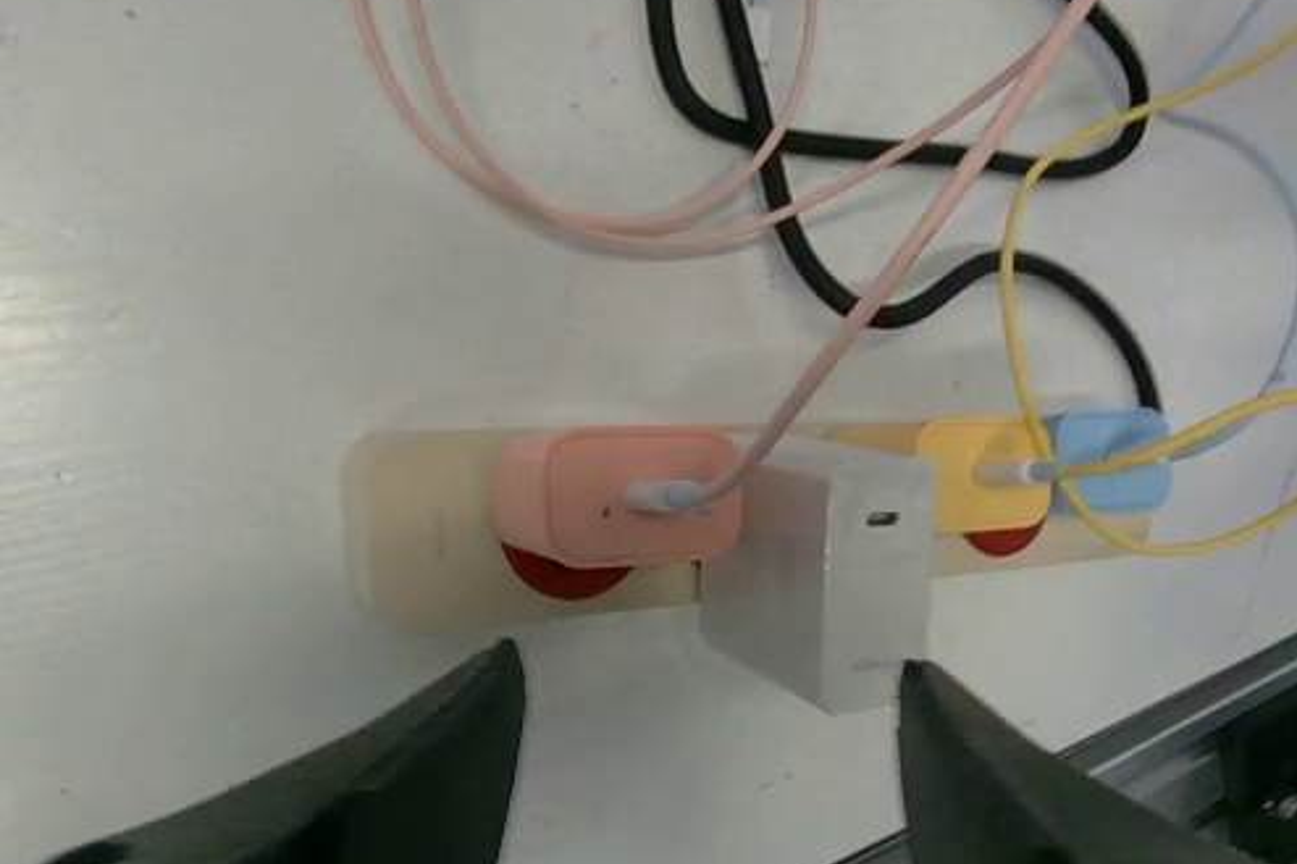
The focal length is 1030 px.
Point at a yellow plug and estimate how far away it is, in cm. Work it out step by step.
Position in the image: (959, 445)
Opposite edges: (938, 422), (946, 532)
Size in the image = √((946 − 938)² + (532 − 422)²) = 110 px
Physical size ≈ 2.6 cm
Distance = focal length × physical size / size in the image = 1030 × 2.6 / 110 = 24.3 cm
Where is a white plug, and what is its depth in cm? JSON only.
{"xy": [815, 602], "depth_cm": 21.6}
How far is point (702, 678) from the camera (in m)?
0.299
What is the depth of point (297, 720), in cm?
24.6
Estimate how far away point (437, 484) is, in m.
0.232
